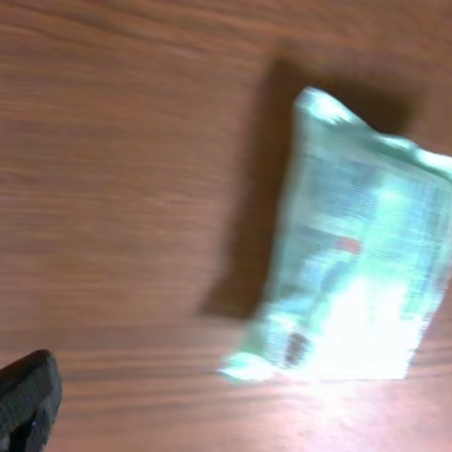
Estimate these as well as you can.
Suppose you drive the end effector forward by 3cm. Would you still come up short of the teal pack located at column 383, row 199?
Yes.
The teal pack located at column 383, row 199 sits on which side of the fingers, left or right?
right
